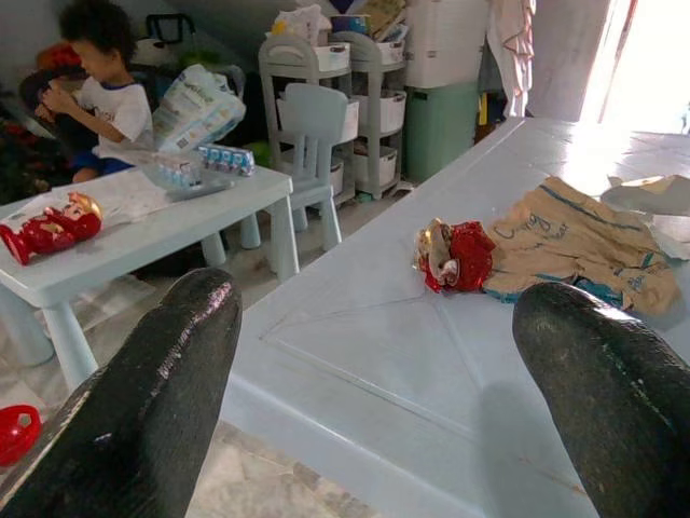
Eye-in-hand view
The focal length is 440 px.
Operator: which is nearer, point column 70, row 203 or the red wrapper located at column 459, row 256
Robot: red wrapper located at column 459, row 256
